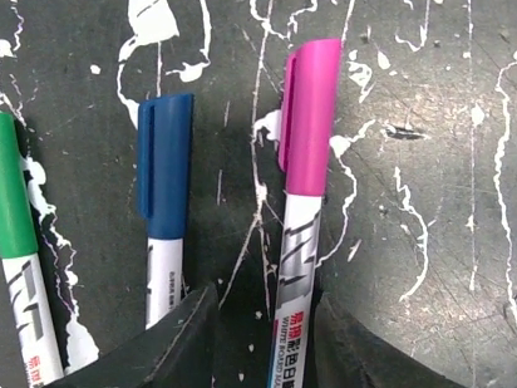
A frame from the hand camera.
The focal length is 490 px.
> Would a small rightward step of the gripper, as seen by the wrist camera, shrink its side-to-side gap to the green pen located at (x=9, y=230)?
no
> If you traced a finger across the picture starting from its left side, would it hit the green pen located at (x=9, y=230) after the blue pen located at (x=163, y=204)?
no
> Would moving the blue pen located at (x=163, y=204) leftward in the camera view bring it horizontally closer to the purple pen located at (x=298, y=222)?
no
